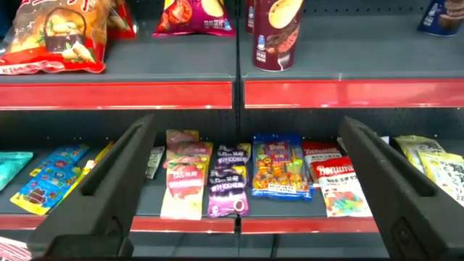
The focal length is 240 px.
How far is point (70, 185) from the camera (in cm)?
72.0
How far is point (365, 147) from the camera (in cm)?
10.4
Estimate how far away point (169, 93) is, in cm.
34.2
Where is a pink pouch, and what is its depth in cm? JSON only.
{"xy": [191, 17], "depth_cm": 44.8}
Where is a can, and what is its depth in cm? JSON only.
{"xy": [278, 13], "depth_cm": 30.0}
